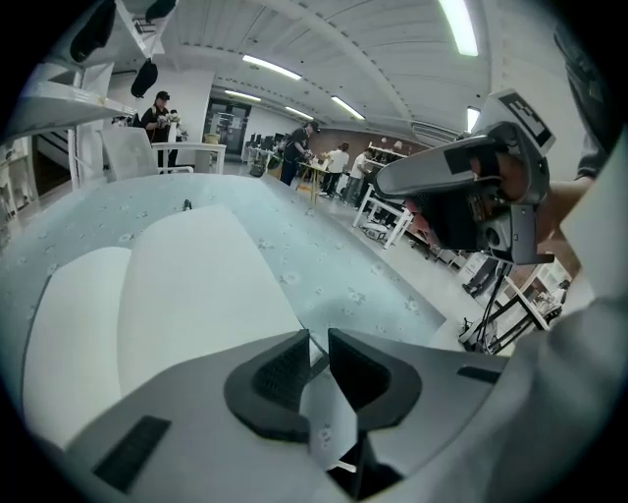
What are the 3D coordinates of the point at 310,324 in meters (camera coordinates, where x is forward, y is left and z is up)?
(0.138, 0.006, -0.071)

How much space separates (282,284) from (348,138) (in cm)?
601.7

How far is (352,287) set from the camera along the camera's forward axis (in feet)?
0.644

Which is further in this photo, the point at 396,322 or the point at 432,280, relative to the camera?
the point at 432,280

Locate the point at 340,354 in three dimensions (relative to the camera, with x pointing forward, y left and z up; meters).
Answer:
(0.083, -0.015, -0.064)

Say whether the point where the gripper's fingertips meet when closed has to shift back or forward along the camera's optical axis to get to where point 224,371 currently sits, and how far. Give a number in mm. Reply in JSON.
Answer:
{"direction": "back", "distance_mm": 62}

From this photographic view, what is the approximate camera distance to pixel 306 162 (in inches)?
94.53

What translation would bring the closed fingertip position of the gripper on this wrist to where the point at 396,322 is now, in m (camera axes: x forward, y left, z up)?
(0.055, -0.095, -0.035)

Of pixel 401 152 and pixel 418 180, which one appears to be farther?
pixel 401 152

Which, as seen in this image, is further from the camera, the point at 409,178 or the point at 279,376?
the point at 409,178

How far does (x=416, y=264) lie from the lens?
7.432ft

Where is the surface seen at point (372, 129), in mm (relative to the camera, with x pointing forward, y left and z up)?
(3815, -1831, 4089)

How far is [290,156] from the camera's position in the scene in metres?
2.372

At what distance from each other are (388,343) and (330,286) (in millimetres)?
118

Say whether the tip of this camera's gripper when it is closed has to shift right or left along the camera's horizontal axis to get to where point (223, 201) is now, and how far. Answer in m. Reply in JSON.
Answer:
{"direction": "left", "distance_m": 0.223}

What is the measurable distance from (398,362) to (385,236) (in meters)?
2.962

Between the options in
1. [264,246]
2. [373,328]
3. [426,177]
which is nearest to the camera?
[426,177]

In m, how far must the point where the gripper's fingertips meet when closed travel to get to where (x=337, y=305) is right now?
0.059

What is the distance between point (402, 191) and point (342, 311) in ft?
0.447

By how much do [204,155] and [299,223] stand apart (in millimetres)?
4205

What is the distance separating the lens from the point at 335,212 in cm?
333.0

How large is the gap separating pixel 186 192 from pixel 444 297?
2.750m

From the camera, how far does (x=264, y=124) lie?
4008mm

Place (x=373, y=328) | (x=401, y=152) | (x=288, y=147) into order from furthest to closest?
(x=401, y=152) > (x=288, y=147) > (x=373, y=328)

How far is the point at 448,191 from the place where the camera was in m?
0.087

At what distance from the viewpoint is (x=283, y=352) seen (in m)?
0.071

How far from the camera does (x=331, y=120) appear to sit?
451.1cm
